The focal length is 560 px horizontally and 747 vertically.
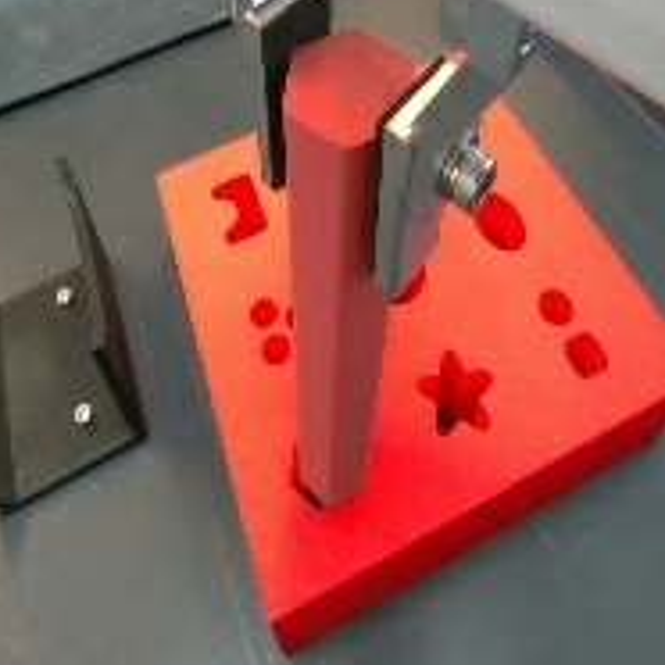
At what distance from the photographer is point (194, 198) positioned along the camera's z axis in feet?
1.14

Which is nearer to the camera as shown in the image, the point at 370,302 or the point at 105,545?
the point at 370,302

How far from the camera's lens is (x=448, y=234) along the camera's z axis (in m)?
0.32

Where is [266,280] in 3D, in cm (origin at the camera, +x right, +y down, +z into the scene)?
(-3.8, -2.2, 31.5)

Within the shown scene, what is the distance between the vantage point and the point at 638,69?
67 mm

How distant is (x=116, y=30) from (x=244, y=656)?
412mm

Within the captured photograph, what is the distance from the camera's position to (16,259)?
39.6cm

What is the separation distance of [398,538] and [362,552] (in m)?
0.02

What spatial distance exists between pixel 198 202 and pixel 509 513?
0.22 meters

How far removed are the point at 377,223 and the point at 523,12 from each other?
0.07 meters

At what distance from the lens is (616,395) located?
27.5 centimetres

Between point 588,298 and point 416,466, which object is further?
point 588,298

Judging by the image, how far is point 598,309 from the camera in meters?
0.30

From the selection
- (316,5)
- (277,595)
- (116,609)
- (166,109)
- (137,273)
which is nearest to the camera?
(316,5)

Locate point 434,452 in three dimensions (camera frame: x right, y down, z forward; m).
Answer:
(0.048, 0.042, 0.265)

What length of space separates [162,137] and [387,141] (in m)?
0.38

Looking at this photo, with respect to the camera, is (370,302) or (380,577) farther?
(380,577)

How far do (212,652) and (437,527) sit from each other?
0.12 meters

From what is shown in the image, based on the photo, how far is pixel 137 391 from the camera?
34.1 cm

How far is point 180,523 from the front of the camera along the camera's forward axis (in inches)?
12.06

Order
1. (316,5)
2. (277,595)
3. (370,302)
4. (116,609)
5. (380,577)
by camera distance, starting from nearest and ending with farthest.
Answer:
(316,5) → (370,302) → (277,595) → (380,577) → (116,609)

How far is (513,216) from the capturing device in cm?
33.4

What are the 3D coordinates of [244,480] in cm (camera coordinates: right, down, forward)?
(-4.1, 5.2, 26.2)
